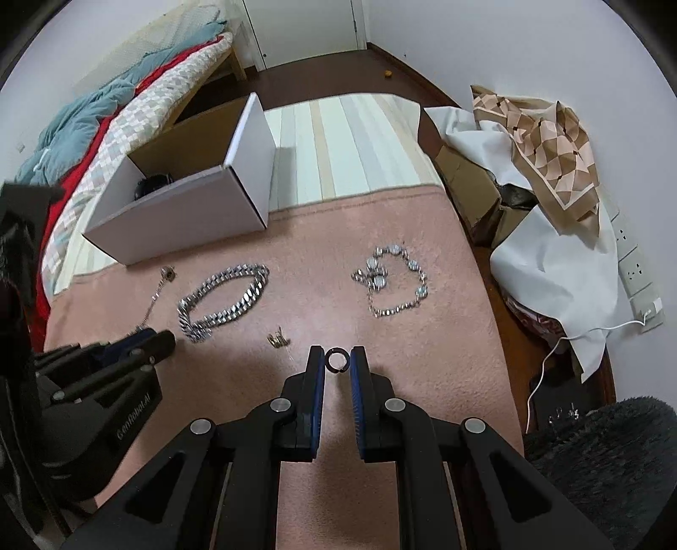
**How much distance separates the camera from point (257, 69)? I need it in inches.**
around 58.7 in

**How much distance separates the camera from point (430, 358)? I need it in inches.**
around 5.6 in

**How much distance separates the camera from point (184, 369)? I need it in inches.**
around 6.3 in

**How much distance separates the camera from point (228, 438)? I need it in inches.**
around 2.5 in

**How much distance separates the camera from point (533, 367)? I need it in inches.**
around 19.0 in

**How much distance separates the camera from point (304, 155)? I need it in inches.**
around 9.1 in

